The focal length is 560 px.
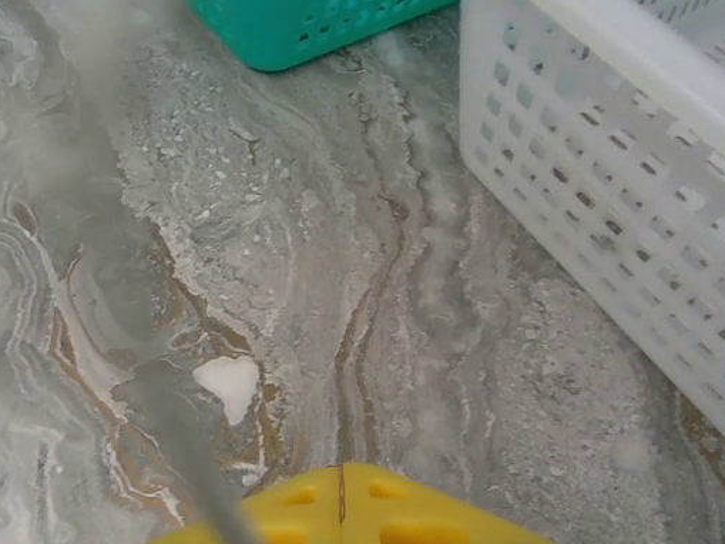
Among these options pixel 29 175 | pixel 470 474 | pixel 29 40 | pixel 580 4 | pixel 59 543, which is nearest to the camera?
pixel 580 4

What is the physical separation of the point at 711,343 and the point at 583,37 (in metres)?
0.09

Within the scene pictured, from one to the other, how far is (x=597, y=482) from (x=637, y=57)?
0.12m

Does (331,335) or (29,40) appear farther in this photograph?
(29,40)

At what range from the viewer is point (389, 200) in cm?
21.4

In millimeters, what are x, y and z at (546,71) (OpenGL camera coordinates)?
(47, 51, -145)

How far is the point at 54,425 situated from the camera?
15.2cm

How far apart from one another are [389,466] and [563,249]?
95 millimetres

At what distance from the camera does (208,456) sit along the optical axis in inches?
6.08

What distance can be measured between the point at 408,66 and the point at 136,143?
0.413 feet

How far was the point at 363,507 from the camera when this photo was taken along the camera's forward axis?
0.07m

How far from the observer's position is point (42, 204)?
18.8cm

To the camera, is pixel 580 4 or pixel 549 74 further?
pixel 549 74

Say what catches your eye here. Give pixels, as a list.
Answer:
- pale blurred strand (201, 489)

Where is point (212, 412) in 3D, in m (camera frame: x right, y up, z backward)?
(-0.044, -0.041, -0.161)

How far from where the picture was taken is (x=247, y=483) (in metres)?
0.15

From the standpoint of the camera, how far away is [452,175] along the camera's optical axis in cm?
22.6

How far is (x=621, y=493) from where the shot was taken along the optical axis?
0.556 feet
